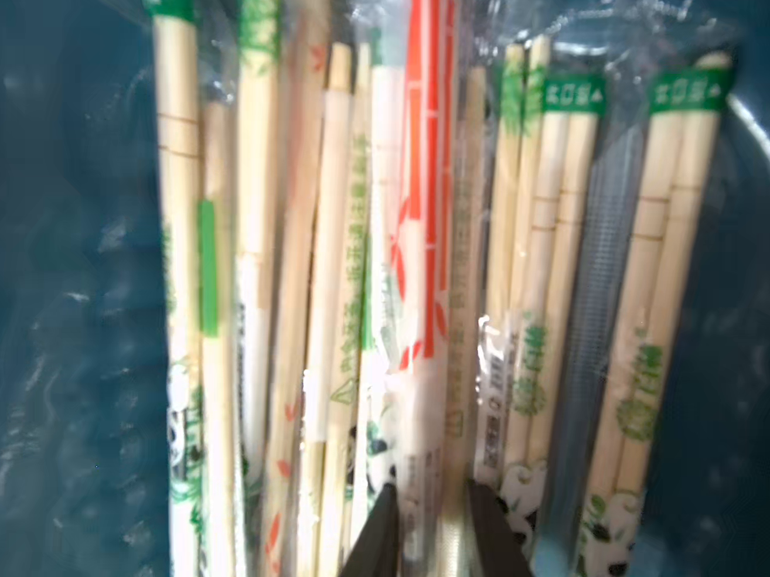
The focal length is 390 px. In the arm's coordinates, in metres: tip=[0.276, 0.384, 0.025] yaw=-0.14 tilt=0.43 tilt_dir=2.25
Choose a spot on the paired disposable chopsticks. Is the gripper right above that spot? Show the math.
Paired disposable chopsticks: at (429, 207)
Spot straight below the gripper: (444, 508)
Error right in the image ≈ 0.001 m
Error up in the image ≈ 0.067 m
Image right, in the arm's axes = (cos(yaw), sin(yaw)) = (cos(-0.14), sin(-0.14)) = (0.990, -0.140)
Image up, in the arm's axes = (-sin(yaw), cos(yaw)) = (0.140, 0.990)
Move = error right · image right + error up · image up = 0.001 · (0.990, -0.140) + 0.067 · (0.140, 0.990) = (0.010, 0.066) m
Target = tip + move = (0.276, 0.384) + (0.010, 0.066) = (0.286, 0.450) m
Length of the move = √(0.010² + 0.066²) = 0.067 m
Lined up (within 0.02 m)? 0.067 ≥ 0.02, so no
